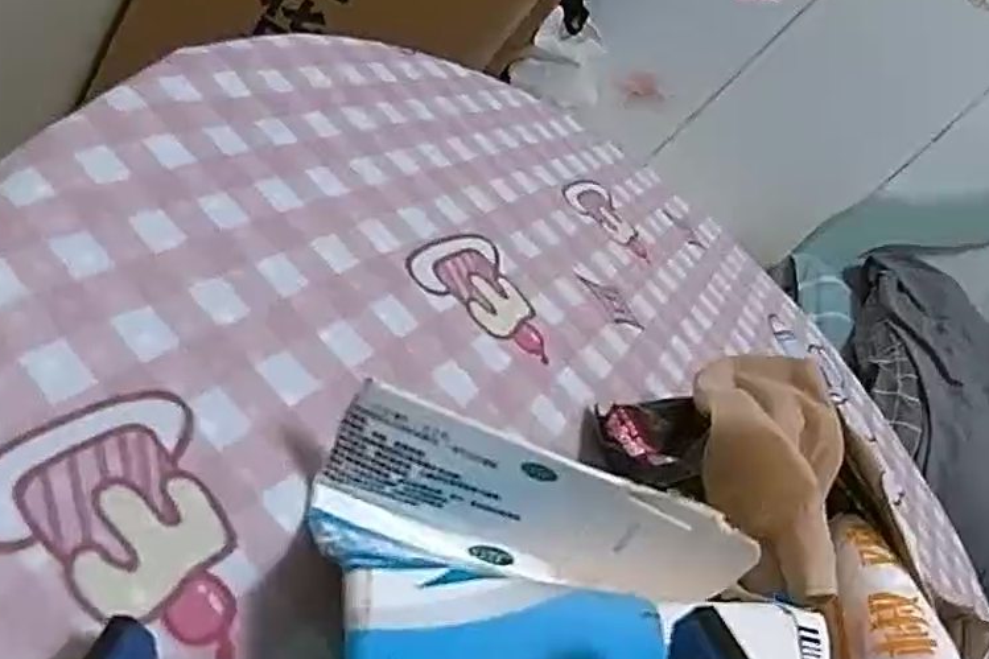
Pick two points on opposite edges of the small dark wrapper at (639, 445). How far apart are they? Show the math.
Physical size: about 3.2 cm
Opposite edges: (595, 444), (704, 448)
Size in pixels = sqrt((704 - 595)^2 + (448 - 444)^2) = 109 px
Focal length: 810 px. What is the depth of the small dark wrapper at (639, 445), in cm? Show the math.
Depth = focal length * physical size / size in pixels = 810 * 3.2 / 109 = 23.8 cm
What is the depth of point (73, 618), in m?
0.119
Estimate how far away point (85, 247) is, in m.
0.168
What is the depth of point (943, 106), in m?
1.339
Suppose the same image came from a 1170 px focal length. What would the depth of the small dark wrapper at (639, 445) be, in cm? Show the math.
Depth = focal length * physical size / size in pixels = 1170 * 3.2 / 109 = 34.3 cm
